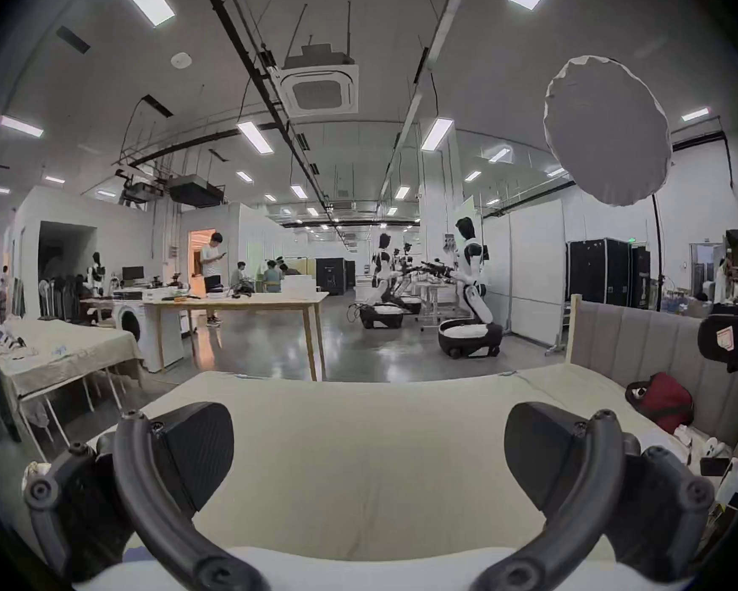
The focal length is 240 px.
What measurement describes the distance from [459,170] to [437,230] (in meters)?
1.796

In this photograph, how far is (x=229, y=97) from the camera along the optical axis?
358.9 cm

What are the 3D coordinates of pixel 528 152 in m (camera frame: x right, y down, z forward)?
(5.348, -4.729, 5.923)

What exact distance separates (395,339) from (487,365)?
1.413 metres

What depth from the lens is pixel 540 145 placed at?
546.2 cm

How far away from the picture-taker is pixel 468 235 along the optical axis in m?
2.492

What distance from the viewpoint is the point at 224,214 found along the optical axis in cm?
609.0

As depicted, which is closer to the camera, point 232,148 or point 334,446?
point 334,446

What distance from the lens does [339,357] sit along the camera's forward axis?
104.69 inches

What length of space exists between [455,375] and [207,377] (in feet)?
6.421

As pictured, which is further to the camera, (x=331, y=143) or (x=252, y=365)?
(x=331, y=143)

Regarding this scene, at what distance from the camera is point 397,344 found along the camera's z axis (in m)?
3.083

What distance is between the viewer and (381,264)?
3.796 m

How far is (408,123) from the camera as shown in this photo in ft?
13.965

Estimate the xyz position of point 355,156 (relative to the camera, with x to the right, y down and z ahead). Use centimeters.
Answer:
(-47.0, -467.5, 721.6)

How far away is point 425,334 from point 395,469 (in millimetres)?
3076

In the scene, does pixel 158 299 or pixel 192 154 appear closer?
pixel 158 299
